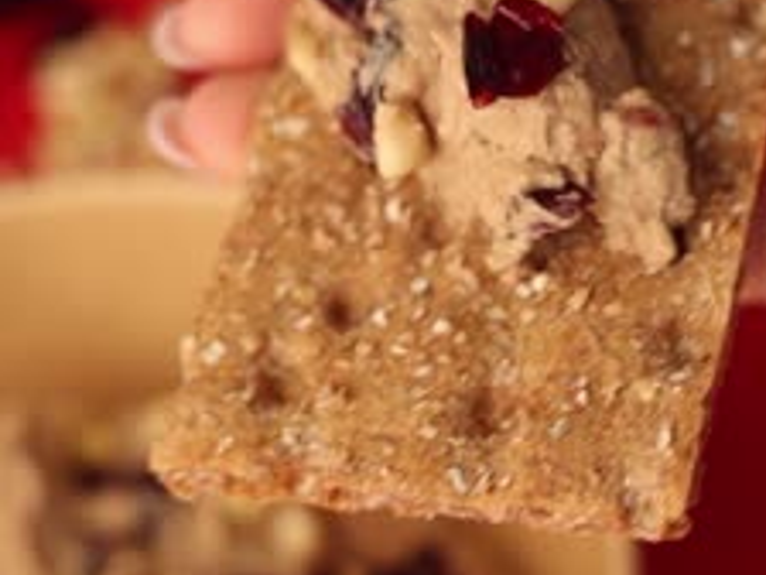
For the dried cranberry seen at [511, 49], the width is 0.012 m.
